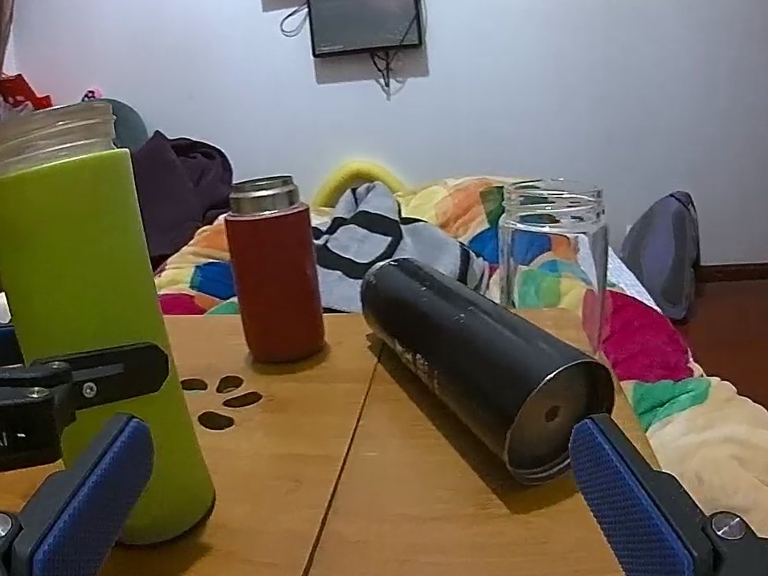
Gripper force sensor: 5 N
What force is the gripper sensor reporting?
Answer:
5 N
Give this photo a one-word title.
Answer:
Bottles
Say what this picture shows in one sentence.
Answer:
A robot gripper is over a wooden table holding several bottle-like containers, with a bed under a colourful quilt behind it.
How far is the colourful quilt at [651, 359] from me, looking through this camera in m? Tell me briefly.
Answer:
Looking through the camera, the colourful quilt at [651, 359] is about 0.480 m away.
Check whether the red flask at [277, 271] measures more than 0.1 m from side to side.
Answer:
No.
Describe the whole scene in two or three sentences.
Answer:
A wooden table holds a green container, a red flask with a metal rim, a black cylinder lying on its side and a clear glass jar. Behind it is a bed with a brightly coloured quilt and some clothes or fabric on top, and a dark screen hangs on the pale wall. Gripper fingers with blue pads reach in from the lower corners.
